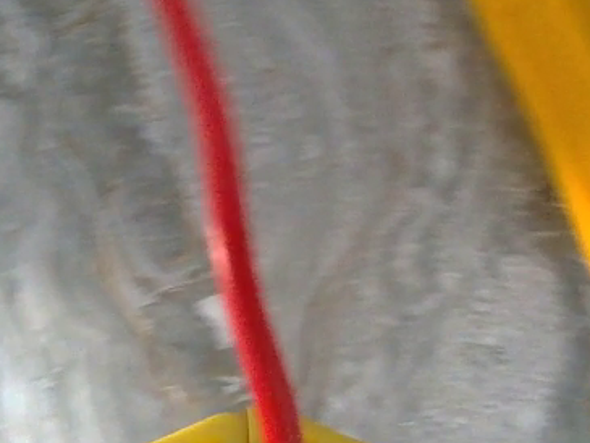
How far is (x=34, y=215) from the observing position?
0.249 meters

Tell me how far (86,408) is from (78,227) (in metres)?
0.073

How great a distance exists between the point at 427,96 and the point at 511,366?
0.113 meters

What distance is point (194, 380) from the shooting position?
253 millimetres

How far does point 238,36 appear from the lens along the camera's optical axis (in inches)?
9.97

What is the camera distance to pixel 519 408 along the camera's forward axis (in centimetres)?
26.1

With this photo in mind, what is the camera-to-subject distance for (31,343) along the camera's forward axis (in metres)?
0.249

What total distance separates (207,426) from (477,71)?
21.2 centimetres

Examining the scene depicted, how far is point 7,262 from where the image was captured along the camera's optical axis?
0.249 m

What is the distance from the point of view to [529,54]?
223 millimetres

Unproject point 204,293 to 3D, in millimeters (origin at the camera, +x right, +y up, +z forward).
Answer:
(-37, -29, 253)

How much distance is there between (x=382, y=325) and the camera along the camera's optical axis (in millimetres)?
258

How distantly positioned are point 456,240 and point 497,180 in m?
0.029

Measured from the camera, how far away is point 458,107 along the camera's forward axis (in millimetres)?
259

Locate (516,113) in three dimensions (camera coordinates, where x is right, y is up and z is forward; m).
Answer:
(0.088, 0.043, 0.260)

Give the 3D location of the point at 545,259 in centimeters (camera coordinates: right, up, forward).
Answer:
(10.0, -1.5, 26.1)

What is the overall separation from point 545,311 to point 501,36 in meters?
0.110

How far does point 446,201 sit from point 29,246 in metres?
0.170
